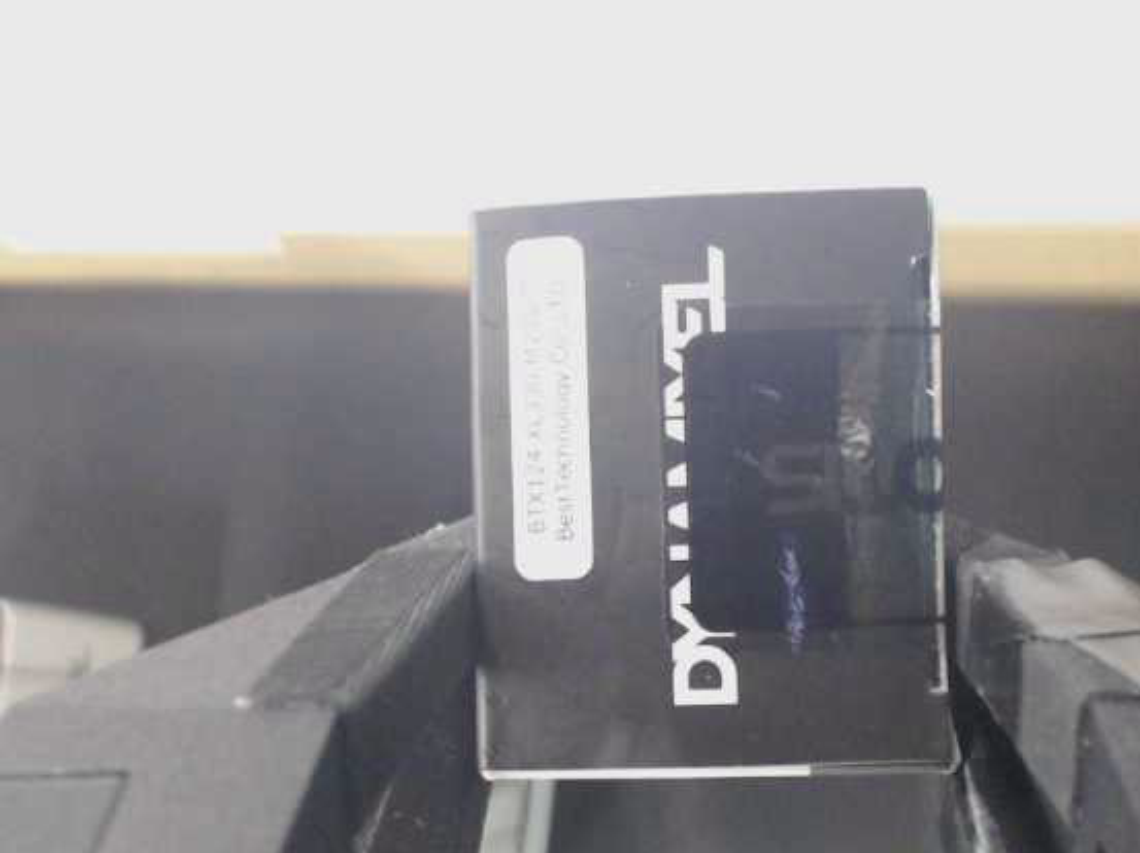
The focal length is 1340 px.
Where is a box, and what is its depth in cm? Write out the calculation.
Pixel: (708, 380)
Endpoints: (699, 198), (717, 774)
Apparent span = √((717 - 699)² + (774 - 198)²) = 576 px
Physical span ≈ 5.7 cm
Depth = focal length × physical span / apparent span = 1340 × 5.7 / 576 = 13.3 cm
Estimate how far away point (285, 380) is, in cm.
33.7
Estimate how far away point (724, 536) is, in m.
0.13
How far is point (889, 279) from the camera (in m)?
0.13
